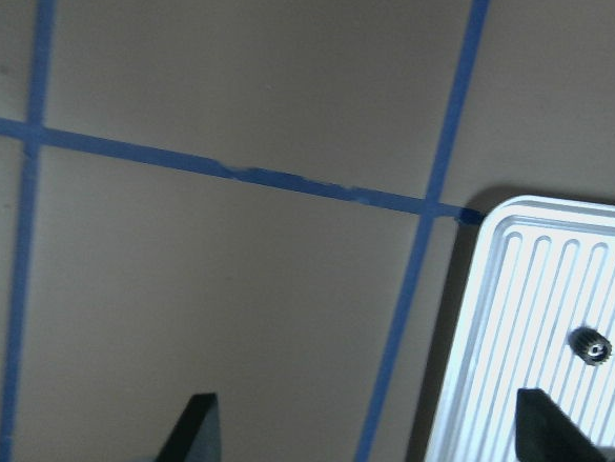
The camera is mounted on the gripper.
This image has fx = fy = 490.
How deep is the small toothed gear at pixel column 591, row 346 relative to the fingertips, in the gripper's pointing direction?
Around 0.165 m forward.
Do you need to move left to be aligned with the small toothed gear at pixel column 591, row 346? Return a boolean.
false
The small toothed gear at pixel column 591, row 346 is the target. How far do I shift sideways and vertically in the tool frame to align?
You'd move 0.165 m right and 0.042 m down.
